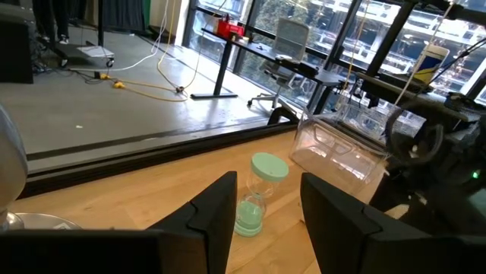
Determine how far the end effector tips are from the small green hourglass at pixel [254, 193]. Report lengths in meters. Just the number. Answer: 0.185
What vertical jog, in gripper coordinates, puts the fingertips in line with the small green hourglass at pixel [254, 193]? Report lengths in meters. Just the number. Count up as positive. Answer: -0.103
